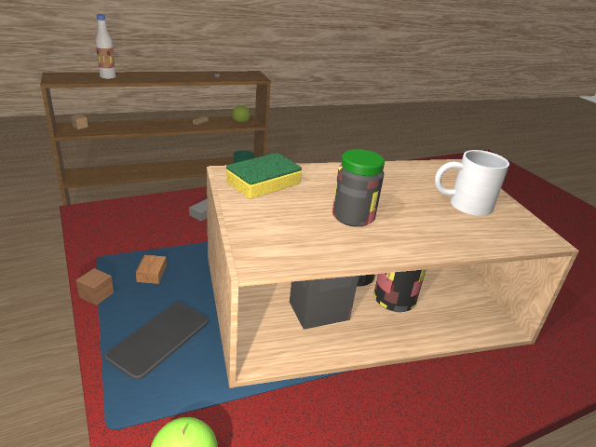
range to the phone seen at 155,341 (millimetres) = 710
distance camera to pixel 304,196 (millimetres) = 755
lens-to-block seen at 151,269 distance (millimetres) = 829
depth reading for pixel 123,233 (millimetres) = 953
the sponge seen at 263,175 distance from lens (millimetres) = 737
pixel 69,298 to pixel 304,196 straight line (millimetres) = 1354
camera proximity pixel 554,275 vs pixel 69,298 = pixel 554,275
